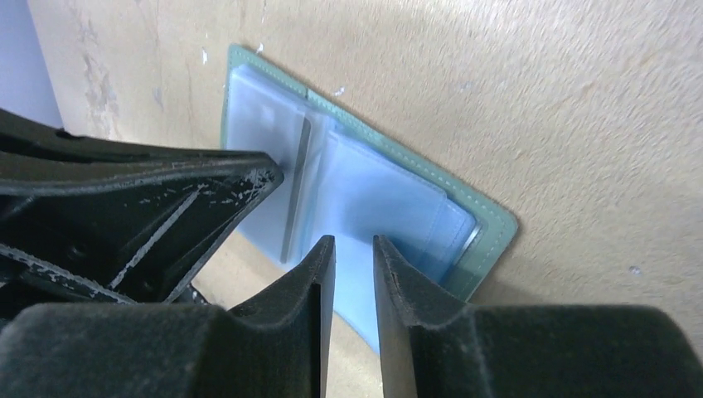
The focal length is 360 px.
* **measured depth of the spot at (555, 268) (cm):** 11
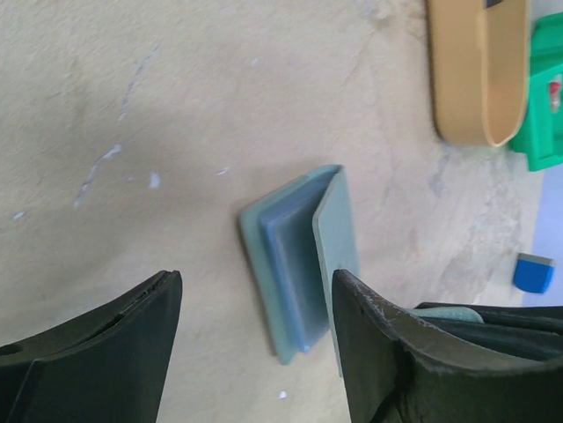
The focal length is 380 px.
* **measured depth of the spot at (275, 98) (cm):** 21
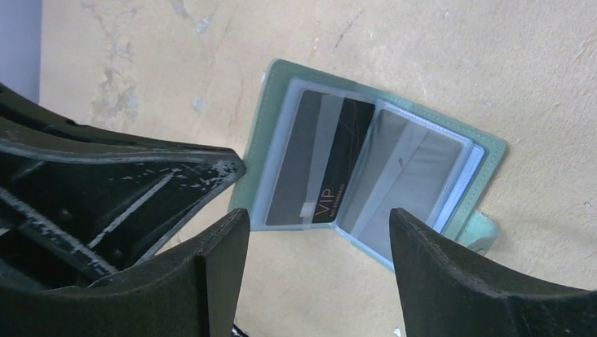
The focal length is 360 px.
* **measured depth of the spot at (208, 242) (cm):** 10
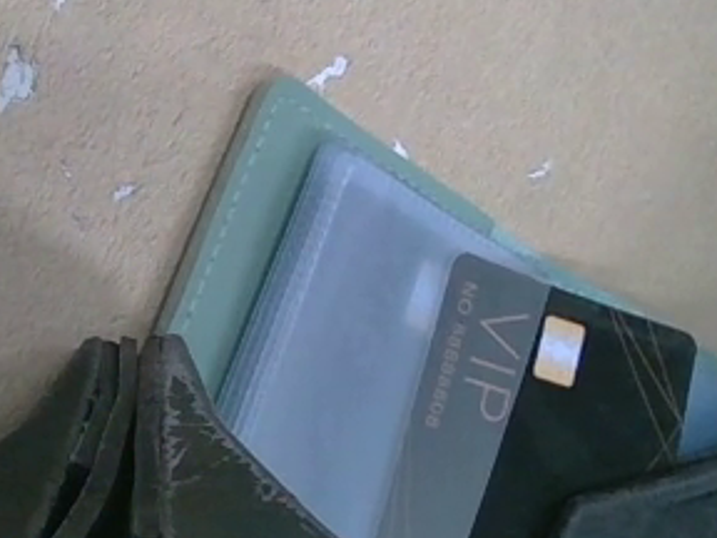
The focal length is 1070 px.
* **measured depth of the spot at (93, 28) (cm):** 14
